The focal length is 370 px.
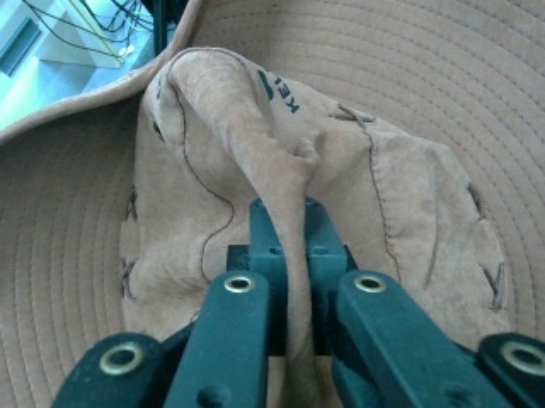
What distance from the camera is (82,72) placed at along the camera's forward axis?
165.7 centimetres

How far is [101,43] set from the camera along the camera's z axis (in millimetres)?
1488

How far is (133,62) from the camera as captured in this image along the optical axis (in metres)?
1.606

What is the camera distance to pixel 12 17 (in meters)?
1.145

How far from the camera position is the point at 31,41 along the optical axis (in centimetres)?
122.1

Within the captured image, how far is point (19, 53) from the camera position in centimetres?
120.1
